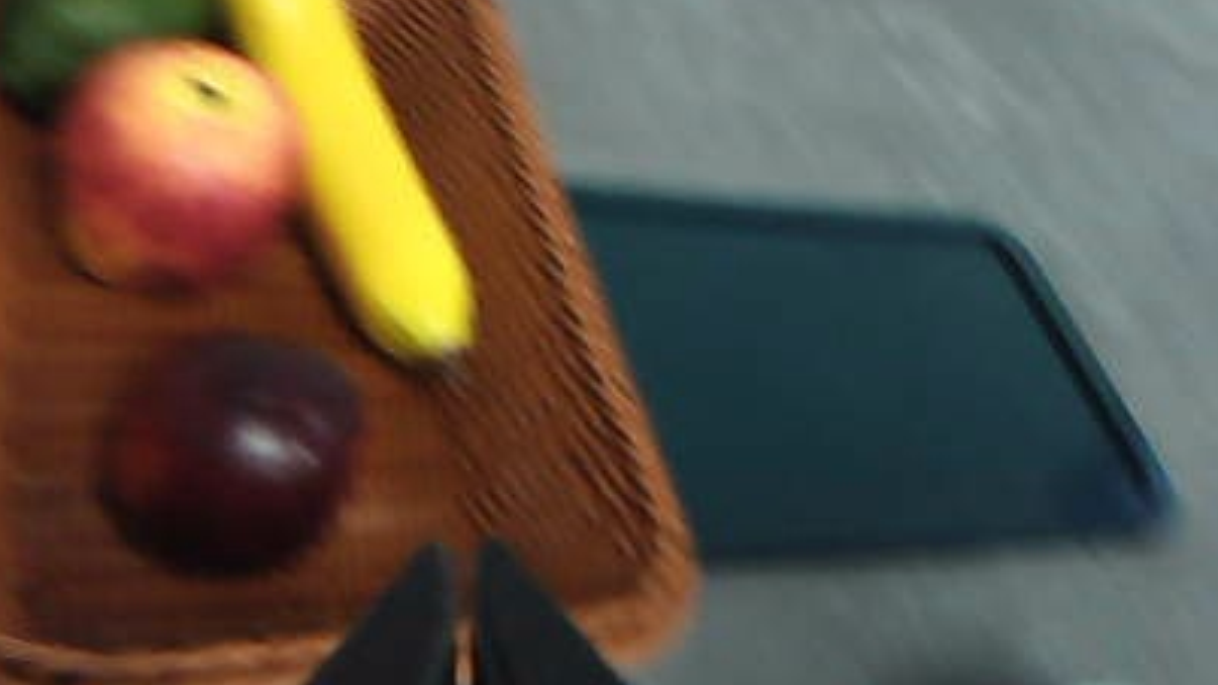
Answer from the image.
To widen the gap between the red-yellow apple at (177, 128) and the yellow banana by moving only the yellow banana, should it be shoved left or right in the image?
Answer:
Right.
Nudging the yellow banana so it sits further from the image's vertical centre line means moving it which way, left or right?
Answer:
Left.
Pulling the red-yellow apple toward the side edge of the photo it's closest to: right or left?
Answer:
Left.
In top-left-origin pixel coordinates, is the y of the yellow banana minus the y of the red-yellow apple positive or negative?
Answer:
Positive.
